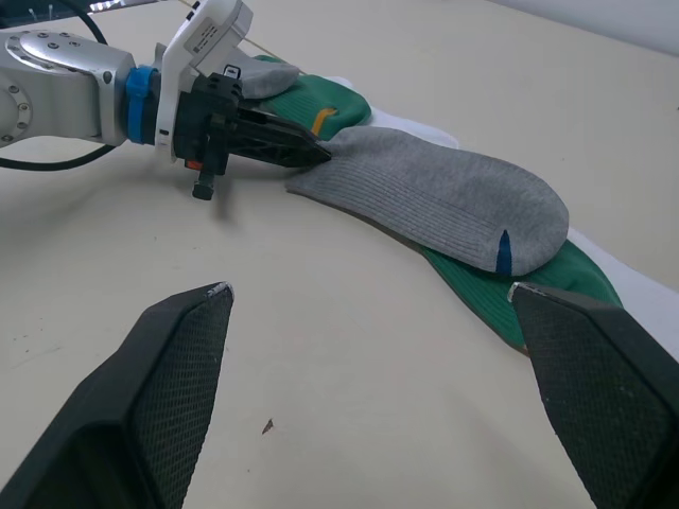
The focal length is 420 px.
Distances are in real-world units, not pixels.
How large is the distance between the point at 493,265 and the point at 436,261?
32 mm

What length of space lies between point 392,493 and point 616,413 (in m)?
0.118

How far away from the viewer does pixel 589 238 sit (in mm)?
265

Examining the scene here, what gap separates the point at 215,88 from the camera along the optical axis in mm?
263

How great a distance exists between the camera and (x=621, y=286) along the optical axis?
23.2 centimetres

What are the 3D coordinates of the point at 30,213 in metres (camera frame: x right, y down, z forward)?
(-0.209, -0.026, 0.276)

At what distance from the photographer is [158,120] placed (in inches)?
10.06

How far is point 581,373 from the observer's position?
7.5 cm

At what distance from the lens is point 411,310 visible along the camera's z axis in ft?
0.734

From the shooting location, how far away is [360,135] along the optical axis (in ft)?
0.986

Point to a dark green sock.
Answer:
(499, 302)

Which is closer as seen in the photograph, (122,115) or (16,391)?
(16,391)

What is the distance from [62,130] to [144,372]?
10.70 inches

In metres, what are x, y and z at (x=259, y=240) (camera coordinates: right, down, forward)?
(-0.050, -0.008, 0.260)

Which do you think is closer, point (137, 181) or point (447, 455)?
point (447, 455)

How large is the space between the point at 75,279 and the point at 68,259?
0.064ft

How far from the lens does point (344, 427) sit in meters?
0.178

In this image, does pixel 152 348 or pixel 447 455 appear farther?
pixel 447 455
